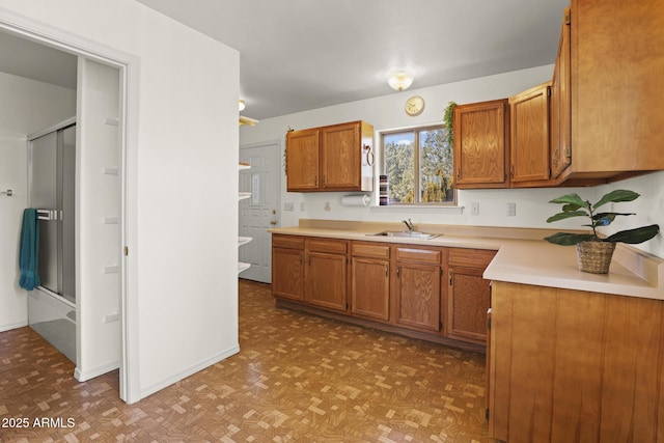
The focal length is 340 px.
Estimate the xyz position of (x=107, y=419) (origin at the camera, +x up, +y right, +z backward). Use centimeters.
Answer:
(-109, -124, -186)

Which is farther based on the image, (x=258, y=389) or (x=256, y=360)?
(x=256, y=360)

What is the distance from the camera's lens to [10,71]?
10.2 feet

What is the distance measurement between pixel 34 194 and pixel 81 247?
1.55m

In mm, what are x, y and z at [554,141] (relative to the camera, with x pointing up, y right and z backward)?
(531, 1480, -2244)

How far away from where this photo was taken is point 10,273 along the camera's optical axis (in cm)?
320

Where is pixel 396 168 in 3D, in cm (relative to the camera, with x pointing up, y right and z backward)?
(60, 73, -381)

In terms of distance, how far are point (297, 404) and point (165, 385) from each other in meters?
0.89

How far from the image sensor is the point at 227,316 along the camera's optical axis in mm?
2646

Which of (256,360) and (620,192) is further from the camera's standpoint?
(256,360)

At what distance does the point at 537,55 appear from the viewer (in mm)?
2742

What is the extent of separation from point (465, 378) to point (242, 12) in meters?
2.85

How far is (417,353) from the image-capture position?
273 cm

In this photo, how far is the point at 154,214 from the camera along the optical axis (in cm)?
213

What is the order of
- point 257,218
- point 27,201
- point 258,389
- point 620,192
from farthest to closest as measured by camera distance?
1. point 257,218
2. point 27,201
3. point 258,389
4. point 620,192

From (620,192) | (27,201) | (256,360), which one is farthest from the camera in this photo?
(27,201)

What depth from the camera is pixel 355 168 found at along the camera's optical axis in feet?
11.7

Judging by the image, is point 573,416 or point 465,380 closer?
point 573,416

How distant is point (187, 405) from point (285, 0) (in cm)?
250

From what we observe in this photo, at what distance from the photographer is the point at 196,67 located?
236 centimetres

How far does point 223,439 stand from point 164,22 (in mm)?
2475

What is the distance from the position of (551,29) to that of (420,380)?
8.49 ft

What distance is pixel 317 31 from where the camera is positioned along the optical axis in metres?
2.41
